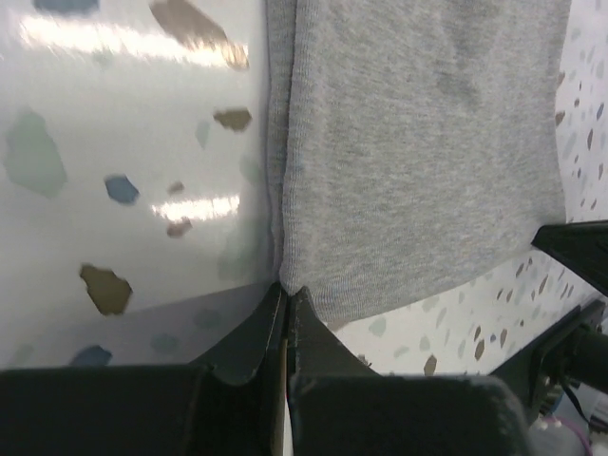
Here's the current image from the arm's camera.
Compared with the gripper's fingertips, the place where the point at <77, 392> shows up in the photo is lower.
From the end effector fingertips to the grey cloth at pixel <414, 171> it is 8.2 cm.
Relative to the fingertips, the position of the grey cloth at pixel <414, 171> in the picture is higher.
